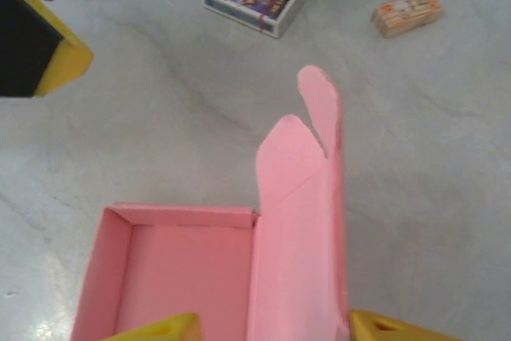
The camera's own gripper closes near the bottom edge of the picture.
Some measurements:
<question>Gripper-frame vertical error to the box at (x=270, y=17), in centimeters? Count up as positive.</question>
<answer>9.3</answer>
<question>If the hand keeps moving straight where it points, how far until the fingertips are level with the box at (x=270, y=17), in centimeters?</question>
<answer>29.1</answer>
